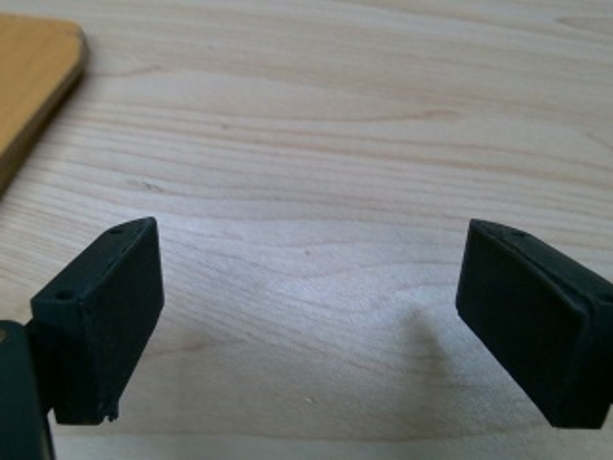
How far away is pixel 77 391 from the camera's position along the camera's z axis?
6.4cm

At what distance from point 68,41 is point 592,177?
0.197 m

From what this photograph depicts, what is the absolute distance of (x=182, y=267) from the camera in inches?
4.77

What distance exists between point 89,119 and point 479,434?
0.157 metres

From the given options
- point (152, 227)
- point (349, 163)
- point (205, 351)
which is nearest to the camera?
point (152, 227)

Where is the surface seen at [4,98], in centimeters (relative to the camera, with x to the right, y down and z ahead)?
(-10.8, -4.7, 14.1)

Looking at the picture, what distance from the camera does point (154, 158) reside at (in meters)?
0.140

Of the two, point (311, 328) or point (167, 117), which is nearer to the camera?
point (311, 328)

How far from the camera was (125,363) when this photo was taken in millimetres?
74

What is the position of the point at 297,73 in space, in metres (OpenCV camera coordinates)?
(-0.004, -0.061, 0.161)

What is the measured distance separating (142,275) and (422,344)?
2.94 inches

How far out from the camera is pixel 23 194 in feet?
0.427

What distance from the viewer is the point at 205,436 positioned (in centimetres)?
10.0

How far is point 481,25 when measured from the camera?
17.9 centimetres

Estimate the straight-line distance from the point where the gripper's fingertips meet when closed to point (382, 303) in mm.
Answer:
26

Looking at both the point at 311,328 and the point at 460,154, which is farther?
the point at 460,154

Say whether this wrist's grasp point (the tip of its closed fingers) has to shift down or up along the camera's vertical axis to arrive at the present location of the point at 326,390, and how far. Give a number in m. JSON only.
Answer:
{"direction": "down", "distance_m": 0.034}

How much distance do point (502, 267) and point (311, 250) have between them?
0.056 m

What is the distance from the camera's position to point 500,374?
111 millimetres

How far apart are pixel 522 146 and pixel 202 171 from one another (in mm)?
110

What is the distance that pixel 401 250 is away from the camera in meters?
0.127

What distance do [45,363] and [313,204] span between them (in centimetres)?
8.8

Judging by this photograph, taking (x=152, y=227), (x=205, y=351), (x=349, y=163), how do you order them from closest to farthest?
(x=152, y=227), (x=205, y=351), (x=349, y=163)

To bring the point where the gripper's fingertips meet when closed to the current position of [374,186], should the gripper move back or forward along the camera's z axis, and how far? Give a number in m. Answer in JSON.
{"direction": "forward", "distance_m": 0.025}

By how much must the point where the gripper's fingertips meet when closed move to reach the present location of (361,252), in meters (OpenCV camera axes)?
(0.016, 0.000, 0.013)

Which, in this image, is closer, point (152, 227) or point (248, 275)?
point (152, 227)

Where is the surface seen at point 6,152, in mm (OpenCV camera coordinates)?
(-100, -26, 131)
